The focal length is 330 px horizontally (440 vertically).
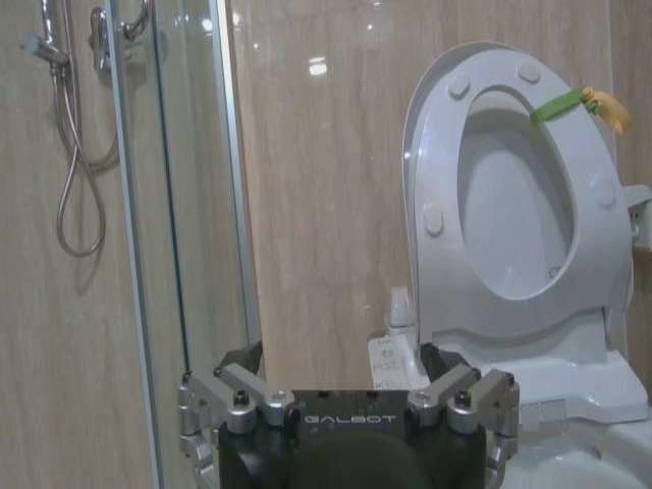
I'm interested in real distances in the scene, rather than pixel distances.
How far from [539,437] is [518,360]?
0.341 ft

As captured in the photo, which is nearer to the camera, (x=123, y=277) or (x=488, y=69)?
(x=488, y=69)

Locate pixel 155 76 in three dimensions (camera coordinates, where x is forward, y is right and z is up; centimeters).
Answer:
(60.2, -31.2, 23.3)

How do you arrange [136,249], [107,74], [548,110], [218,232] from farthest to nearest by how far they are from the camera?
[107,74], [218,232], [548,110], [136,249]

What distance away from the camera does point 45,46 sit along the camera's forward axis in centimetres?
90.9

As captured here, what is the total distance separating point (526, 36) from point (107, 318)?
1.39 metres

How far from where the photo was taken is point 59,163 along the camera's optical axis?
1.00m

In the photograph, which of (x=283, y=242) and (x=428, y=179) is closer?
(x=428, y=179)

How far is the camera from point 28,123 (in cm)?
101.1

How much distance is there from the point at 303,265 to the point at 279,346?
0.19 m

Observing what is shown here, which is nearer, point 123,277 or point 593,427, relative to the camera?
point 593,427

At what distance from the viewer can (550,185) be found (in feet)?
2.14

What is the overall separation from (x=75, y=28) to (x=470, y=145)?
3.796 feet

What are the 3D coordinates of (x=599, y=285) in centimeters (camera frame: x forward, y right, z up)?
(57.3, 48.2, -5.2)

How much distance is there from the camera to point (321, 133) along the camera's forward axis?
0.98 m

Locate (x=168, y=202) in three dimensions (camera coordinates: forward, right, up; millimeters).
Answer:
(586, -280, 60)

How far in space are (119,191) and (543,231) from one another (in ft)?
3.65

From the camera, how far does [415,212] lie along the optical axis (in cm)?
61.1

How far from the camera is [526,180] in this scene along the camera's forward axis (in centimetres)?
67.1

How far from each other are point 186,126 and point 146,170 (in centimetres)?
33.6

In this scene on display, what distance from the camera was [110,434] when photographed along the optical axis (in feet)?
3.24

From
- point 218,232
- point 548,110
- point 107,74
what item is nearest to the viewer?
point 548,110

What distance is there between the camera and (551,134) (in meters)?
0.60
